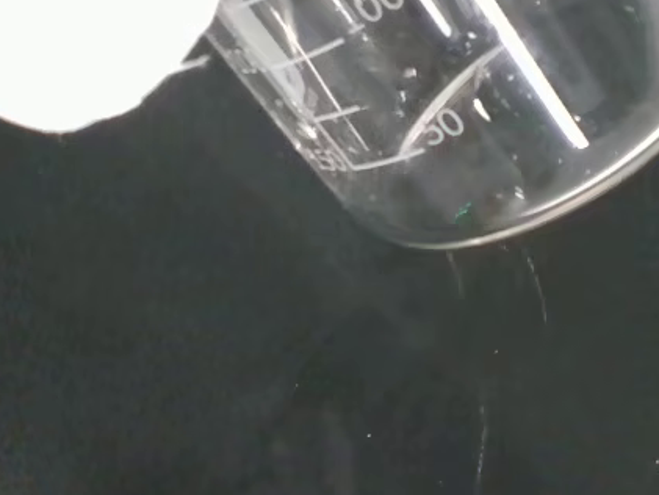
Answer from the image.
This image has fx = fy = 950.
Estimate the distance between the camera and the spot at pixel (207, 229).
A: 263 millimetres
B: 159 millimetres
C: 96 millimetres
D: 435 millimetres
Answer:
A
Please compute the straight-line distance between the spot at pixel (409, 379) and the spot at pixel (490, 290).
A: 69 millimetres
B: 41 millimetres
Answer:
B
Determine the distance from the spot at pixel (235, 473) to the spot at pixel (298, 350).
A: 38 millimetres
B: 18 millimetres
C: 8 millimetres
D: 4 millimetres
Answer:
A
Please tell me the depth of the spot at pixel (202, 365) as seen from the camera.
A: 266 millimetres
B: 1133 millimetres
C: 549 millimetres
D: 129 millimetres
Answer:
A
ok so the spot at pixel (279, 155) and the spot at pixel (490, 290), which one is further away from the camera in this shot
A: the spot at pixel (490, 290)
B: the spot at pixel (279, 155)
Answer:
A
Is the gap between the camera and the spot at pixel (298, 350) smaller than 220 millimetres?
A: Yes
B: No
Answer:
B
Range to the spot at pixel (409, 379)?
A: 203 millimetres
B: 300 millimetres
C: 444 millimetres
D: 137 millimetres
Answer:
B
